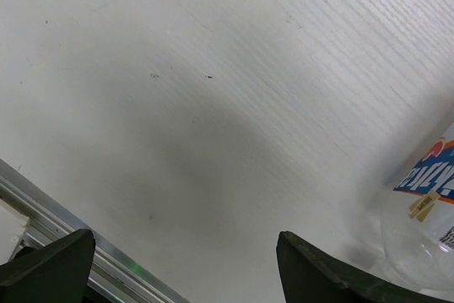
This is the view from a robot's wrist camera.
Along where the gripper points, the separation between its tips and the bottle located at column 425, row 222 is 16mm.
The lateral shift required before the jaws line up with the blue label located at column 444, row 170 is 134mm to the right.
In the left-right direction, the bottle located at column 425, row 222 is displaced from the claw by 123mm to the right.
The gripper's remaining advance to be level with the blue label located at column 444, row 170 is 39mm.
